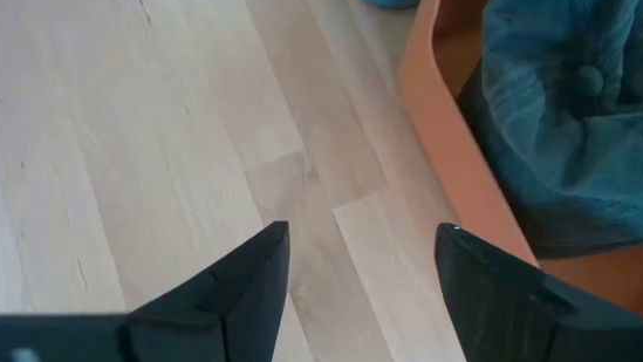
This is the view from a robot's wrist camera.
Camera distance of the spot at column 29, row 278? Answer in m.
0.224 m.

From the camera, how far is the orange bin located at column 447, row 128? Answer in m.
0.231 m.

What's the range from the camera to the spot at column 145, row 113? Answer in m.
0.263 m.

